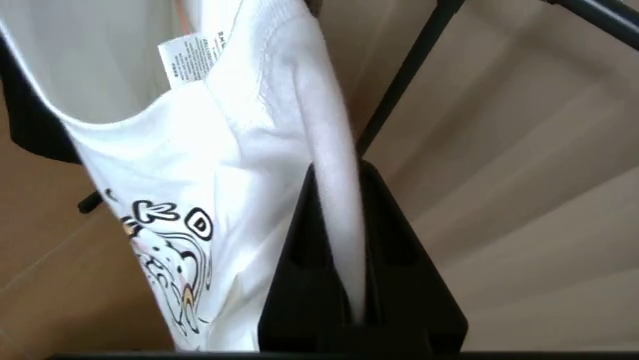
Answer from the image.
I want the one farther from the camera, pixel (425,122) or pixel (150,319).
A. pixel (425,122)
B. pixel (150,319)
B
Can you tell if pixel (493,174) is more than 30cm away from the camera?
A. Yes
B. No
A
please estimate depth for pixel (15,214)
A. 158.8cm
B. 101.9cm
B
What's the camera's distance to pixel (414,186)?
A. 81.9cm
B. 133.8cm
A
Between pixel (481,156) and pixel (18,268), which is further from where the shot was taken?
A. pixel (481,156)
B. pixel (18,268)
B
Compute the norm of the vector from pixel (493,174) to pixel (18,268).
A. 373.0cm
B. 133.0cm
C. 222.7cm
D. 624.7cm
B
